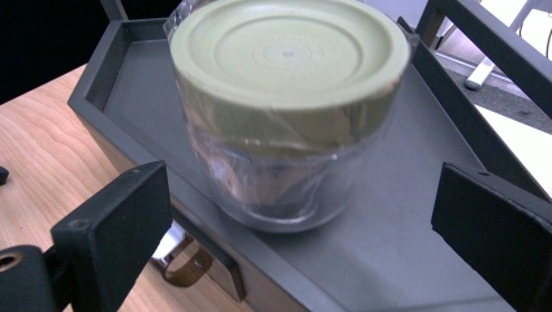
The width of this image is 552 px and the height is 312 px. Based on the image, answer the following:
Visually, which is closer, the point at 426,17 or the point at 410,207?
the point at 410,207

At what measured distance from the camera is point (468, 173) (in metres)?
0.078

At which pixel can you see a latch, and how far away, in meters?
(185, 264), 0.253 meters

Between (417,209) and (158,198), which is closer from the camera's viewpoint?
(158,198)

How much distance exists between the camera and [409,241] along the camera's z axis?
0.143 metres

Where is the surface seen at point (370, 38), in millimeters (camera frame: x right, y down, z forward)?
(36, -45, 107)

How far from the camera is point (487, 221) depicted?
72 millimetres

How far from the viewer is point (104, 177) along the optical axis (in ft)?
1.037

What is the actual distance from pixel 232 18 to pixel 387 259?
131 mm

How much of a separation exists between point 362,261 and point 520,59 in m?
0.136

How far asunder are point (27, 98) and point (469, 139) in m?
0.532

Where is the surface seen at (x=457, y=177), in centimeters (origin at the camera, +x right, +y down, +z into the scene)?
(5.2, 0.6, 8.0)

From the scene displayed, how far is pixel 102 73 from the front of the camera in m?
0.204

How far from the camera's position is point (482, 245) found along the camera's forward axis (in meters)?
0.074

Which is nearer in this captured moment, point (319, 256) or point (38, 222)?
point (319, 256)

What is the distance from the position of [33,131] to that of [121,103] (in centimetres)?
25.2

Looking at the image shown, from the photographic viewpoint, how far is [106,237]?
0.061 meters

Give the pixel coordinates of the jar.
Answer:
(287, 111)

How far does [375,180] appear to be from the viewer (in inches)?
6.53

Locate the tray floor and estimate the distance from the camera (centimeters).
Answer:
[402,215], 15.2 centimeters
